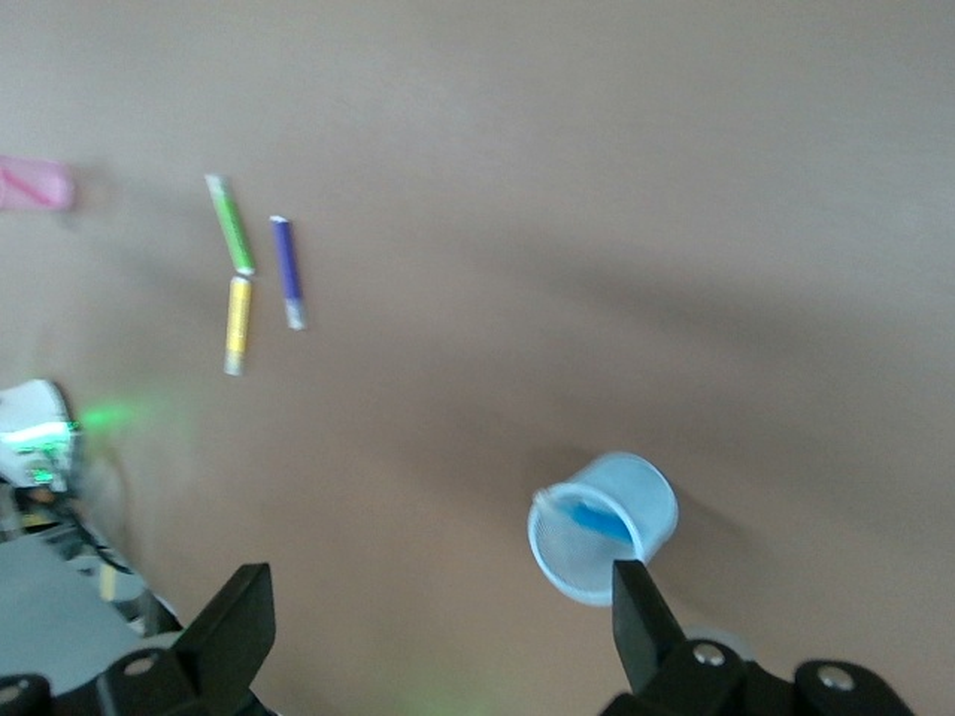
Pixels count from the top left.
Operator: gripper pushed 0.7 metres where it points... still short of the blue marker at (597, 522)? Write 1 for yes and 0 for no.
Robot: 0
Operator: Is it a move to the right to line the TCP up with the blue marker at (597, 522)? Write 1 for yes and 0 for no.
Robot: 1
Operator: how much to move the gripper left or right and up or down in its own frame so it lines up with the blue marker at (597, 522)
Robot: 0.110 metres to the right / 0.110 metres down
